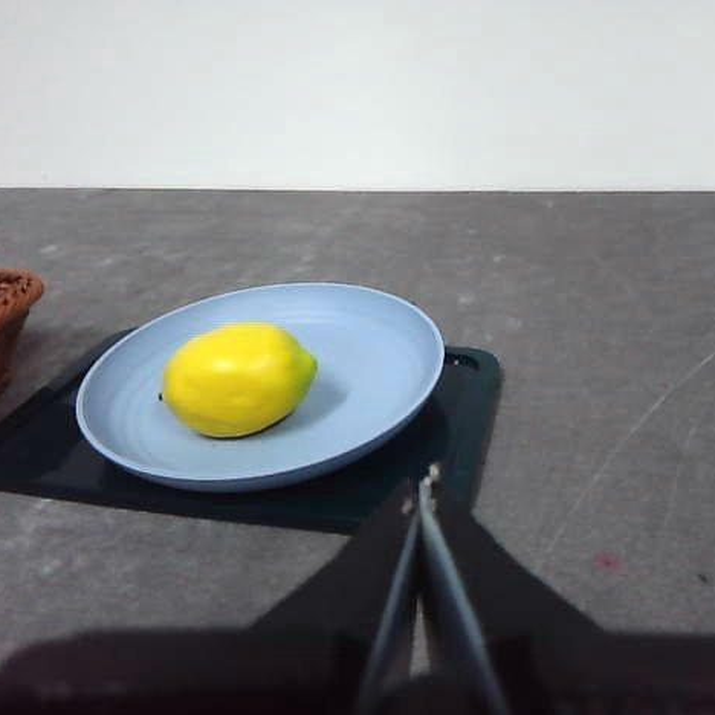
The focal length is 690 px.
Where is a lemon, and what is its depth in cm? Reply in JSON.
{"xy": [240, 375], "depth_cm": 34.1}
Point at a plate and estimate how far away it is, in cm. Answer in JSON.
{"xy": [379, 350], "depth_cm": 42.3}
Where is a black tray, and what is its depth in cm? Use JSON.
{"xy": [35, 451], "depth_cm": 37.0}
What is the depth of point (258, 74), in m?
0.745
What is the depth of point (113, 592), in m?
0.292
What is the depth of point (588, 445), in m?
0.360
